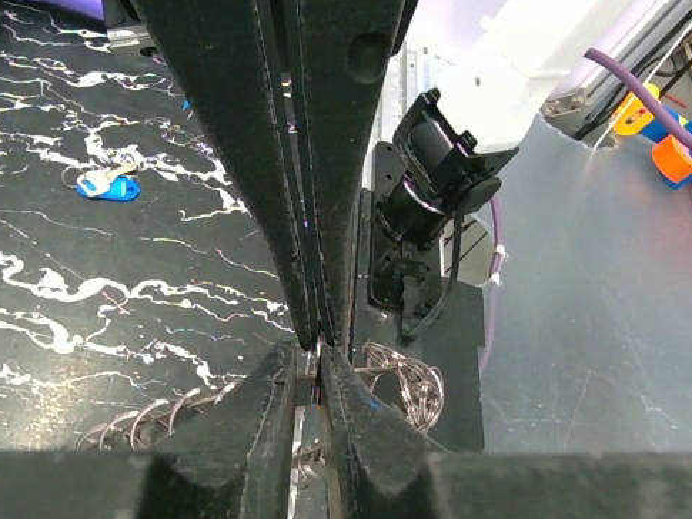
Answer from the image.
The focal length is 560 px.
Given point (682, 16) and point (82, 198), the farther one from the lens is point (682, 16).
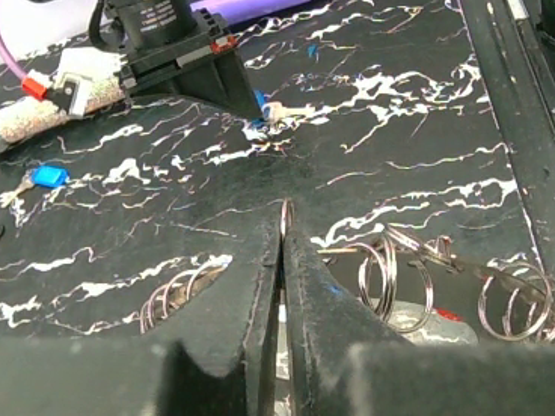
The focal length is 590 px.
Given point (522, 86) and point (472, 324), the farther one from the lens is point (522, 86).
